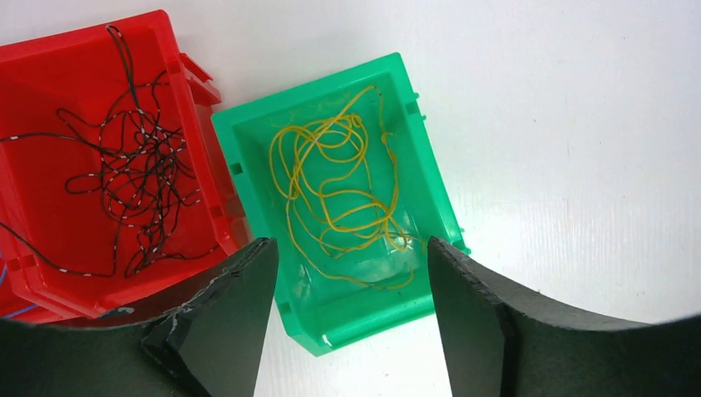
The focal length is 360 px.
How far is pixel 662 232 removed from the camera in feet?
1.026

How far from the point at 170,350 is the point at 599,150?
1.180 ft

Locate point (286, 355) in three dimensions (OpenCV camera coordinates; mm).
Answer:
(-55, 131, 308)

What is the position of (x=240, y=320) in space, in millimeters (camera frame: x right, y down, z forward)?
(-32, 34, 104)

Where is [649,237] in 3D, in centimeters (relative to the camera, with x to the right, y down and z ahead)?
(26.8, 3.1, 31.3)

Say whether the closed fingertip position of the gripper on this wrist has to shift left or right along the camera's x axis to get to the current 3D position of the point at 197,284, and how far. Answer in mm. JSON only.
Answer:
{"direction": "left", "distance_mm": 38}

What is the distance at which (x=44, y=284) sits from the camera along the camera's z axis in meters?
0.220

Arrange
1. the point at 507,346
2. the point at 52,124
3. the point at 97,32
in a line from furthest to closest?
1. the point at 52,124
2. the point at 97,32
3. the point at 507,346

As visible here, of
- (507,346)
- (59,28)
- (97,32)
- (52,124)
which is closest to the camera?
(507,346)

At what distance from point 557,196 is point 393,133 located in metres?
0.163

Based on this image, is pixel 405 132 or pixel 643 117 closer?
pixel 405 132

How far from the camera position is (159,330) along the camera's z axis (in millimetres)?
62

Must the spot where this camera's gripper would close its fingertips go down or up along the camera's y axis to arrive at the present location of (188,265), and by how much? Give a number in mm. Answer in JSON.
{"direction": "down", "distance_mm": 29}

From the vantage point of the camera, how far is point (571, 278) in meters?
0.312

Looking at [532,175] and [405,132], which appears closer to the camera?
[405,132]

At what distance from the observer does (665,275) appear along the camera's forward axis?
0.313m

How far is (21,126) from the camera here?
9.22 inches

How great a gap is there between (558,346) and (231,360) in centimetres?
8.0

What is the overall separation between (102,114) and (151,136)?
0.044 metres

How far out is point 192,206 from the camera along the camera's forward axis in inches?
11.31

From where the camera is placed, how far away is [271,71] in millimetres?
300

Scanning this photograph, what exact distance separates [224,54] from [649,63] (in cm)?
37.1

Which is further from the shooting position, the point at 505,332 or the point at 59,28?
the point at 59,28

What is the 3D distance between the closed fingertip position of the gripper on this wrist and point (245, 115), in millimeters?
121

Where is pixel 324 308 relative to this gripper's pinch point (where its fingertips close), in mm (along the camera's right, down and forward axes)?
(-20, 69, 146)

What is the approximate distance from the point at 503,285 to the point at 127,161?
0.291 meters

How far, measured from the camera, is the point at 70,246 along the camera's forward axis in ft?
0.811
